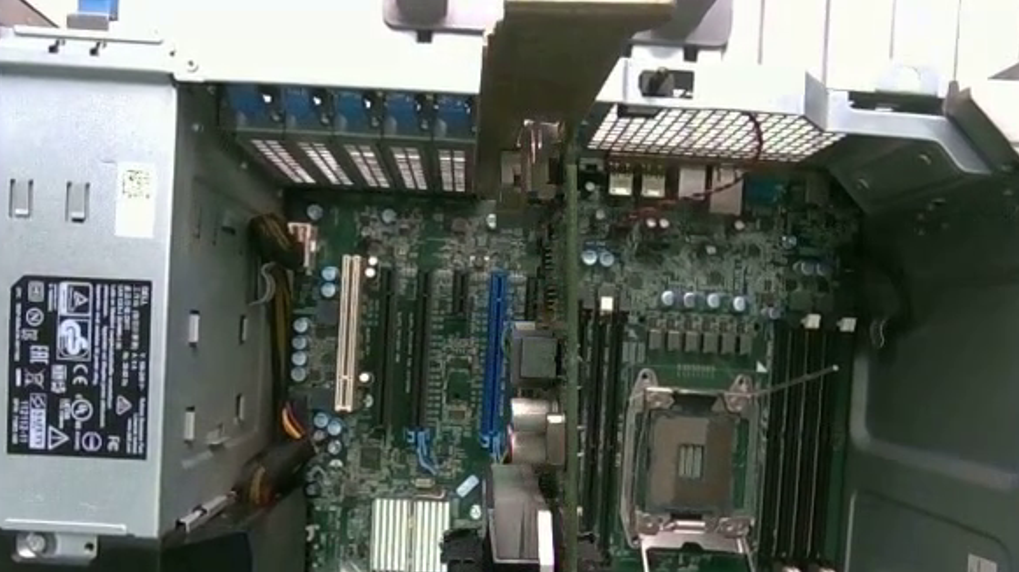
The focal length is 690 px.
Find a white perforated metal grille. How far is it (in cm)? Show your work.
Location: (660, 137)
Edge pixels: (597, 129), (839, 139)
Size in pixels = sqrt((839 - 597)^2 + (139 - 129)^2) = 242 px
Actual size ≈ 10.9 cm
Depth = focal length * actual size / size in pixels = 690 * 10.9 / 242 = 31.1 cm
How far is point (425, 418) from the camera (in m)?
0.388
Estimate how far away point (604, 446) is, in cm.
39.5
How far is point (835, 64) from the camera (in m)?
0.414
